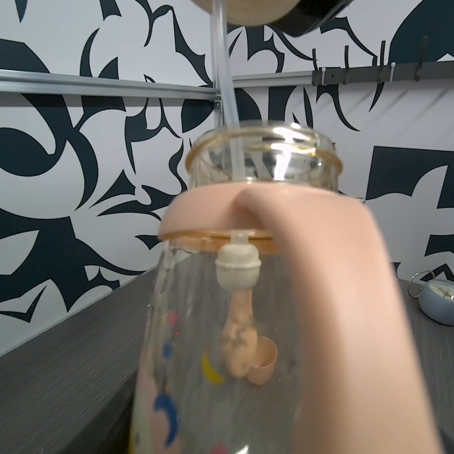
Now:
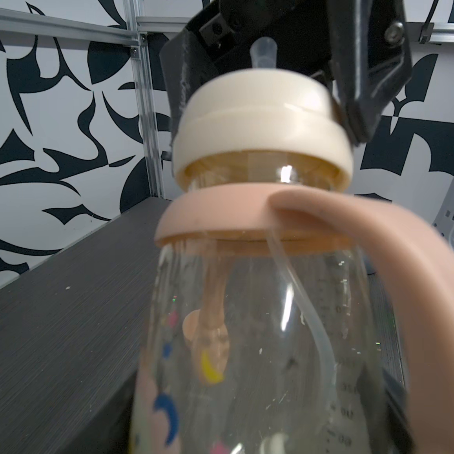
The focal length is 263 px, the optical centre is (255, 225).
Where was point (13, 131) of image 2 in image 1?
[123, 171]
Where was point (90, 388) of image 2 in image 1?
hidden
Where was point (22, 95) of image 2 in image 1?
[132, 143]
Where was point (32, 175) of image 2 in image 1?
[131, 206]
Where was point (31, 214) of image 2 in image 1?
[127, 238]
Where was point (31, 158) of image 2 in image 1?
[133, 192]
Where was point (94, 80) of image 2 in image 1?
[184, 129]
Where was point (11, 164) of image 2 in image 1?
[119, 197]
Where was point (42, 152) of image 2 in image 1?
[141, 188]
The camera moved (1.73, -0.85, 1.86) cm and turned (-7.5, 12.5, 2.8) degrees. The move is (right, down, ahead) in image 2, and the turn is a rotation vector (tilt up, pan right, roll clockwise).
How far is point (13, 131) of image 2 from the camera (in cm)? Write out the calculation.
In image 1: (123, 171)
Lens distortion: small, but non-square pixels can throw off triangulation
Estimated depth ≈ 49.7 cm
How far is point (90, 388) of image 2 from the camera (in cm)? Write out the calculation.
In image 1: hidden, so can't triangulate
Estimated depth ≈ 35.3 cm
